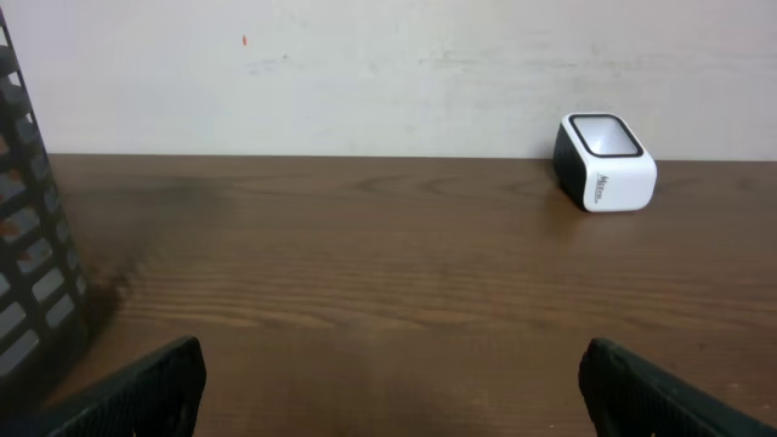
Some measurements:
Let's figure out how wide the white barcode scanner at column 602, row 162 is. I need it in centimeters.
~11.6 centimeters
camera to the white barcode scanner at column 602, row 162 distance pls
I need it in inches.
~17.8 inches
